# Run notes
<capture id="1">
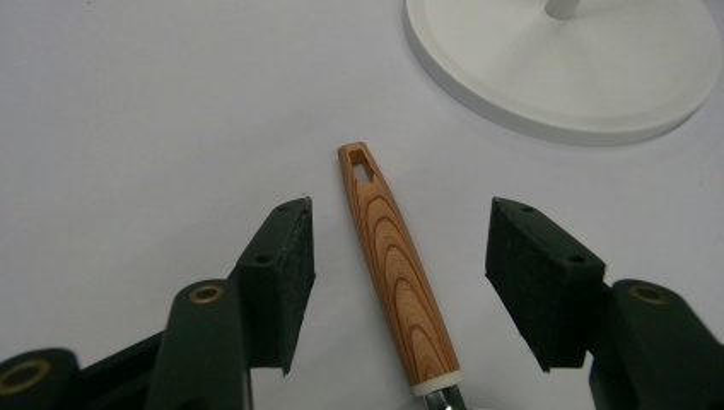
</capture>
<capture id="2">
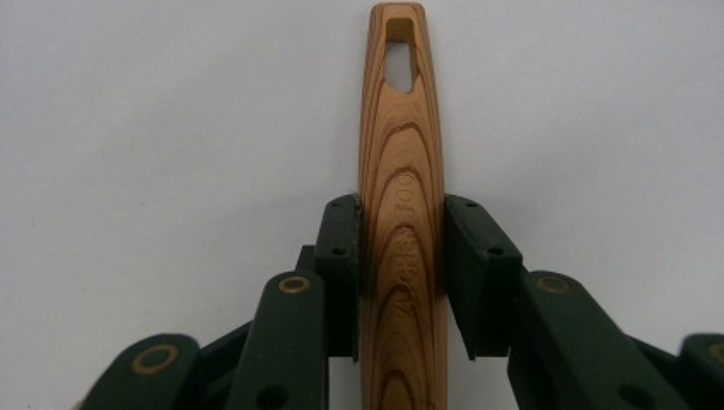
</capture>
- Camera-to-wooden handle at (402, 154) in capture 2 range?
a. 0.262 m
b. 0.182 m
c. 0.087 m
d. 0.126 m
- c.
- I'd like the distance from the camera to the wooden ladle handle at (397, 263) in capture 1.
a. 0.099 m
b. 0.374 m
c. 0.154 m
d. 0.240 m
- c.
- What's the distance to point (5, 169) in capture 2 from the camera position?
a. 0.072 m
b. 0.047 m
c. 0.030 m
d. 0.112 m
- d.
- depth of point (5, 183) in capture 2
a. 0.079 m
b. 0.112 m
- b.
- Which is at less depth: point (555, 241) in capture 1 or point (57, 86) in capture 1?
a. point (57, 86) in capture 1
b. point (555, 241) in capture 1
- b.
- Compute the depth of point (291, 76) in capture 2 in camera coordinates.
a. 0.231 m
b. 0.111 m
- b.
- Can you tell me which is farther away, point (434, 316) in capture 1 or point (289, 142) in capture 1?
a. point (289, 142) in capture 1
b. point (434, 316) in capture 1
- a.
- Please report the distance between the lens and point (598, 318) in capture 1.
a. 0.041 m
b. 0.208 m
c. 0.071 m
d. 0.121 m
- c.
